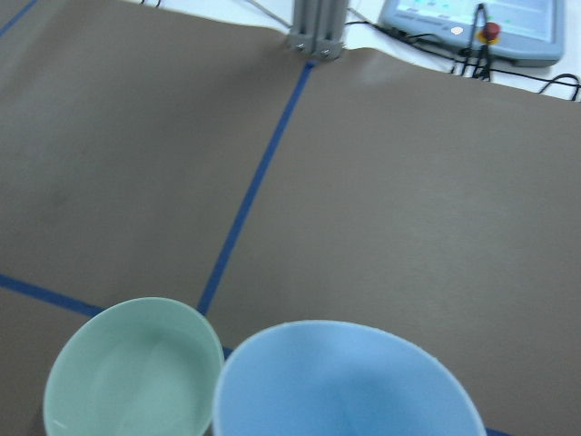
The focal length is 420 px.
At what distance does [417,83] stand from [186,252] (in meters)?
0.347

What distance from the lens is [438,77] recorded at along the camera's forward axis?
0.525m

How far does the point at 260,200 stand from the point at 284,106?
5.30 inches

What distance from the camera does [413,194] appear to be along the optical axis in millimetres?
431

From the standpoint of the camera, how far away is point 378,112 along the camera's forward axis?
492 mm

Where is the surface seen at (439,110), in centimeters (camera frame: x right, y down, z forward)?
(17.6, -12.6, 49.5)

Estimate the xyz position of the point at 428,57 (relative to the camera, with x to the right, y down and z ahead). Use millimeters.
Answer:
(226, -262, 690)

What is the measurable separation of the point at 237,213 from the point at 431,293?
197mm

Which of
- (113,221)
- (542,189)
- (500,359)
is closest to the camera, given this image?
(500,359)

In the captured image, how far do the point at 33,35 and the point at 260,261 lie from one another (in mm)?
453

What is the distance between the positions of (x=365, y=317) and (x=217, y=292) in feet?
0.431

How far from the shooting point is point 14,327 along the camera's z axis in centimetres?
35.1

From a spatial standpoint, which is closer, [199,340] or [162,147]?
[199,340]

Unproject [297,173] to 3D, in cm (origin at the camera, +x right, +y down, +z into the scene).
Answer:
(0.7, -4.5, 44.2)

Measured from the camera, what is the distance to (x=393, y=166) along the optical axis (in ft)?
1.475

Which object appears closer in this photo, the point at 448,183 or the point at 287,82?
the point at 448,183

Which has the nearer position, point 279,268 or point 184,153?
point 279,268

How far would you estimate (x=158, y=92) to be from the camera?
503mm

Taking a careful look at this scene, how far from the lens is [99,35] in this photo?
556 millimetres

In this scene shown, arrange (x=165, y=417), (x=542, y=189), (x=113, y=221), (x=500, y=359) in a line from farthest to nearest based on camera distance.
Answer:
(x=542, y=189) → (x=113, y=221) → (x=500, y=359) → (x=165, y=417)

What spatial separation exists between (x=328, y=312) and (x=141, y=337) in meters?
0.156

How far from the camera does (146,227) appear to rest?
40.5 centimetres

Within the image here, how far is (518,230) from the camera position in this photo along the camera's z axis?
1.350 feet
